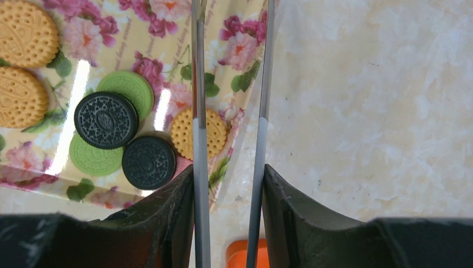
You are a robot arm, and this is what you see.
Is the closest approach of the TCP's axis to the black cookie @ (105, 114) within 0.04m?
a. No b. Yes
a.

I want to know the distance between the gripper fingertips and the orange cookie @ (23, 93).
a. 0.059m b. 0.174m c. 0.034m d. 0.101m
b.

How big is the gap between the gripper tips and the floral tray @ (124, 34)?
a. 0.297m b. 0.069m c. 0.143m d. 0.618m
c.

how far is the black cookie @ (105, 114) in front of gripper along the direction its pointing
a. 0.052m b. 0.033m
a.

